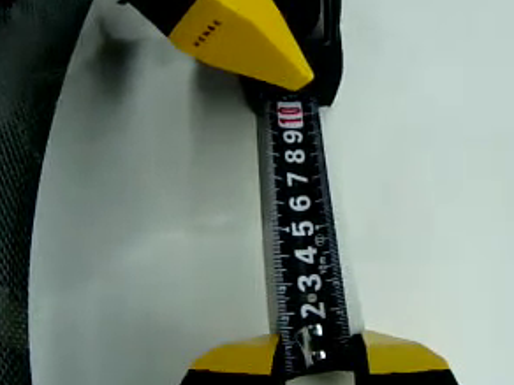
<question>Can you tell how far the tape measure @ (x=300, y=229) is from the camera? (Unit: m)</question>
<answer>The distance from the camera to the tape measure @ (x=300, y=229) comes out to 0.133 m.</answer>
<question>Tell me the width of the tape measure @ (x=300, y=229) in the real world. (Unit: m)</question>
<answer>For the tape measure @ (x=300, y=229), the width is 0.024 m.</answer>
